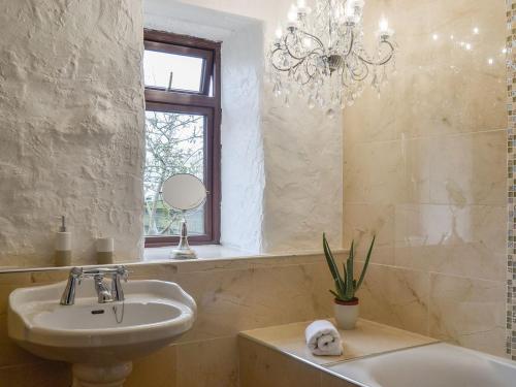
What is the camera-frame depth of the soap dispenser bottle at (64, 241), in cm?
199.0
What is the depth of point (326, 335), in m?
2.062
